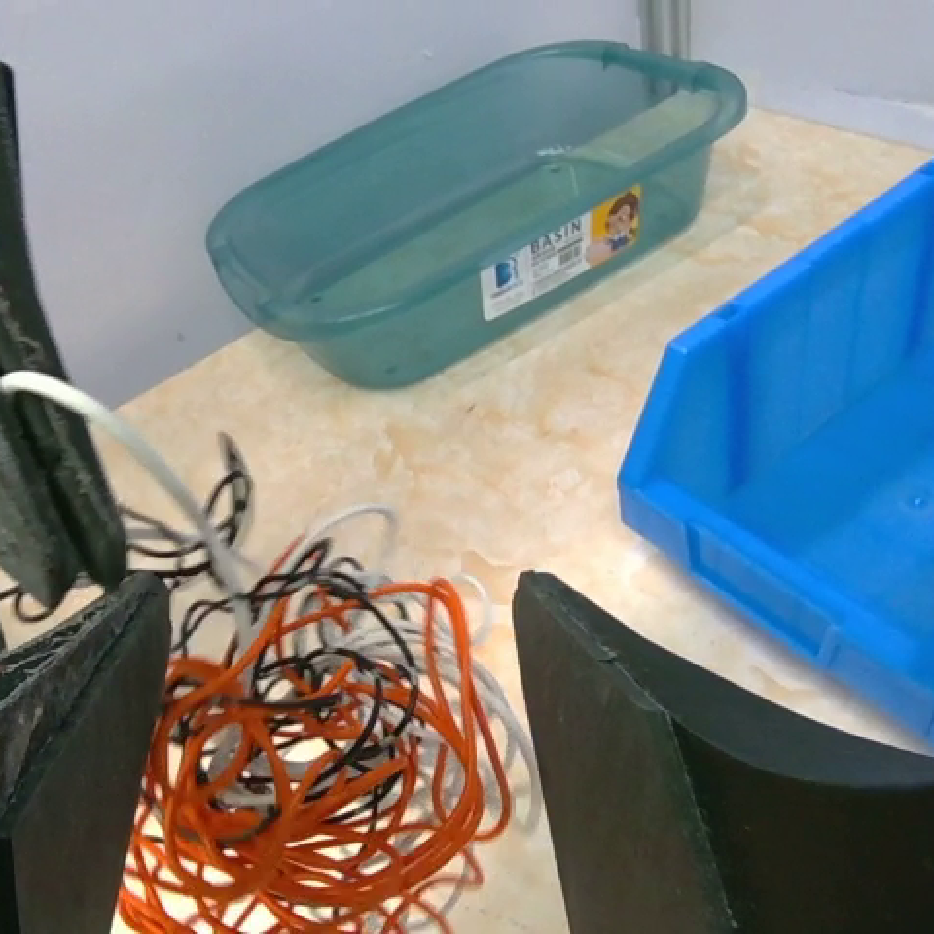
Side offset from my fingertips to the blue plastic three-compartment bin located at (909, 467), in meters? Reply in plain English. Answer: For the fingers to line up with the blue plastic three-compartment bin located at (909, 467), the hand should shift 0.27 m to the right.
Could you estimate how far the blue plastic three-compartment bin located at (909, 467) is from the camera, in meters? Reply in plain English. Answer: From the lens, the blue plastic three-compartment bin located at (909, 467) is about 0.41 m away.
